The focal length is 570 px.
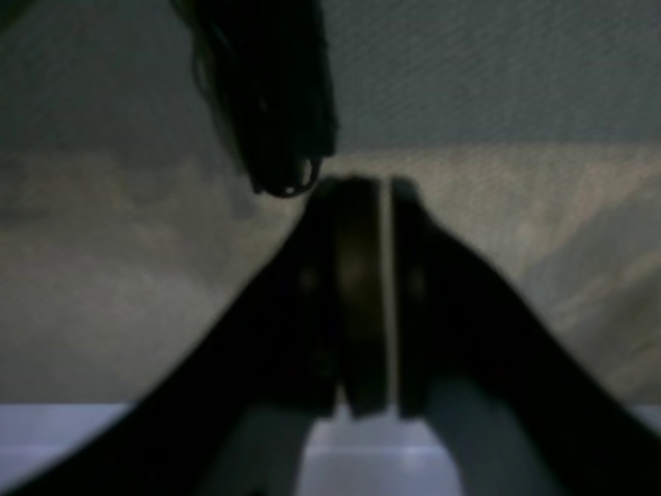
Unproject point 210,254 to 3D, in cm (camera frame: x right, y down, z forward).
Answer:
(-15.9, 1.0, 78.4)

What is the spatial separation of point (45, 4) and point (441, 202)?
0.467 meters

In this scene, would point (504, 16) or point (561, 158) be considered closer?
point (504, 16)

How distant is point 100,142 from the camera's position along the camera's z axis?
672 mm

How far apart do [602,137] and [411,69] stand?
23.7cm

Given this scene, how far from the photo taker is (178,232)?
2.493 ft

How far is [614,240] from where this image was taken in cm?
72.6

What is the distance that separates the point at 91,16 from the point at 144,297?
40.4 centimetres

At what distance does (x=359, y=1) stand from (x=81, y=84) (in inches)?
11.96

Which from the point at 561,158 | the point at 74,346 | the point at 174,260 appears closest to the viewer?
the point at 561,158

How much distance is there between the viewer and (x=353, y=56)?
59.1 centimetres

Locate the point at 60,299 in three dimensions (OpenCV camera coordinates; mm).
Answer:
(-388, 76, 863)

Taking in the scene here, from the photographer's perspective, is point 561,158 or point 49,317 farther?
point 49,317

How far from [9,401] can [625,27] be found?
3.684 ft

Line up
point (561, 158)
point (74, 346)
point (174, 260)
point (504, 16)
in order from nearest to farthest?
point (504, 16) < point (561, 158) < point (174, 260) < point (74, 346)

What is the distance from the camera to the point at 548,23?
1.807 feet

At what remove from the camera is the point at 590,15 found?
540 millimetres

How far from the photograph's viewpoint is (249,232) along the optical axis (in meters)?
0.753

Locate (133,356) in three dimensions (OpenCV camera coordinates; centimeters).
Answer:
(-31.7, 17.8, 95.4)

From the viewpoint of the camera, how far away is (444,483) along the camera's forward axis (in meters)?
0.990

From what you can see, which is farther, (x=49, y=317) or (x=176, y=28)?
(x=49, y=317)

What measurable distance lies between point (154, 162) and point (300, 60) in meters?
0.235

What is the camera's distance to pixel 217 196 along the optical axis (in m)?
0.715
